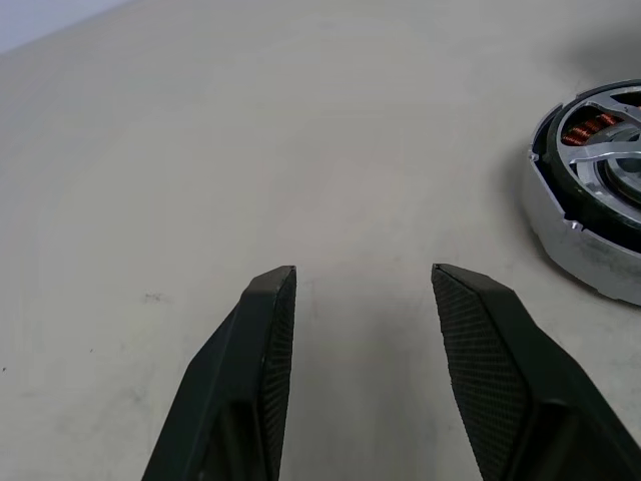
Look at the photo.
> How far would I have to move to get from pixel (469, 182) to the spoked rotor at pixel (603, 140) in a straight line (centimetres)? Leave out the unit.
4.7
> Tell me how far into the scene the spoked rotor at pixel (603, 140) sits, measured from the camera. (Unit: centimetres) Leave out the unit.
13.3
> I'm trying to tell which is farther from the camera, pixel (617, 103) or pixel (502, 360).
pixel (617, 103)
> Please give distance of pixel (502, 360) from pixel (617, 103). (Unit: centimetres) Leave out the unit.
12.9
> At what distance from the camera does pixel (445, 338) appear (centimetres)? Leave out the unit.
9.7
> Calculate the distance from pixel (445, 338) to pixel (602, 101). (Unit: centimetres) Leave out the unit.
11.4
